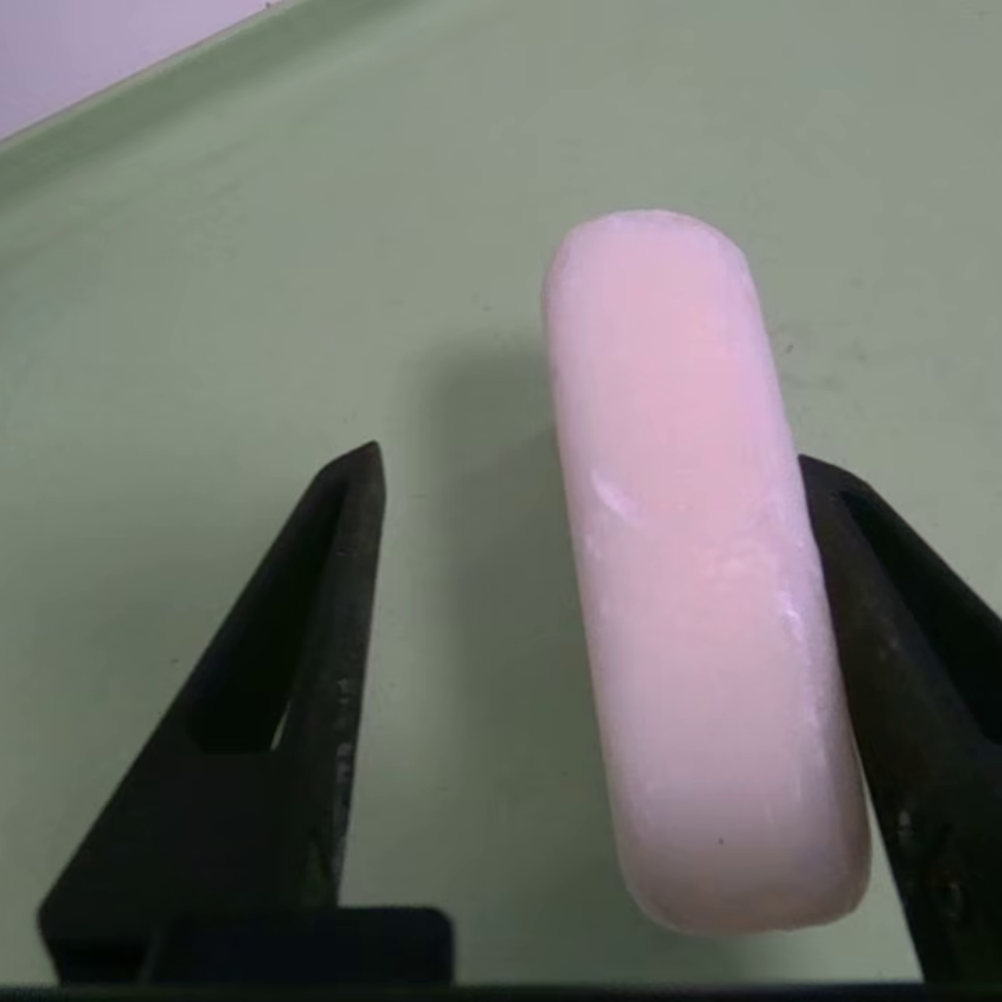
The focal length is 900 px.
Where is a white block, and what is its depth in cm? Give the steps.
Position in the image: (707, 583)
Endpoints: (649, 211), (758, 932)
Size in pixels = sqrt((758 - 649)^2 + (932 - 211)^2) = 729 px
Real size: about 8.2 cm
Depth = focal length * real size / size in pixels = 900 * 8.2 / 729 = 10.1 cm
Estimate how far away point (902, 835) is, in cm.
9.1
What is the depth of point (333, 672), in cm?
9.8
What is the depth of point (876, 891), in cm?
13.9
